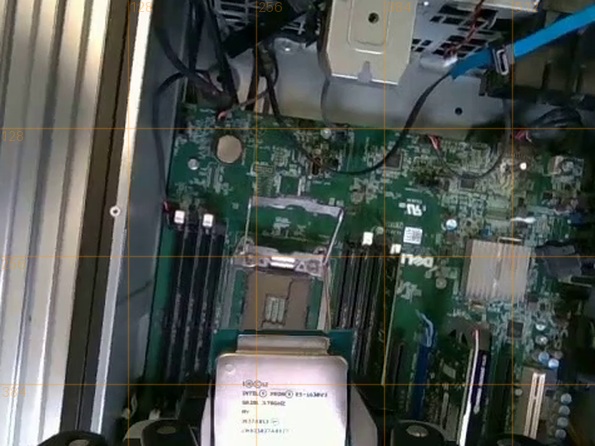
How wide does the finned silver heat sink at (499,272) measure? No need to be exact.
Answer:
approximately 2 inches
